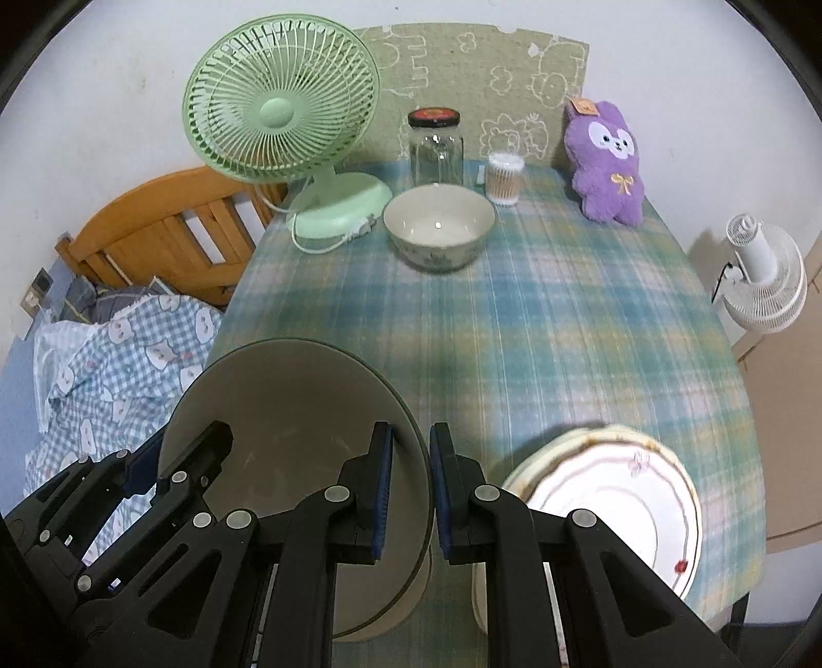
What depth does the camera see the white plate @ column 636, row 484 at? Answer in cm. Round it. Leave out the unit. 19
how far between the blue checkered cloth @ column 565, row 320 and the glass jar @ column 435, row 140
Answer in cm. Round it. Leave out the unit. 28
